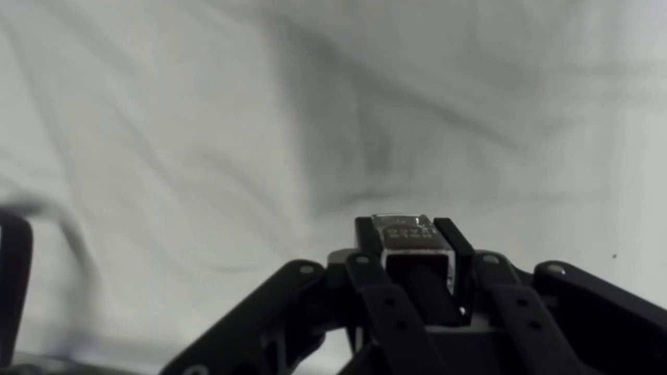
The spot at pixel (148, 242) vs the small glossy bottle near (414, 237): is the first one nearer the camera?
Nope

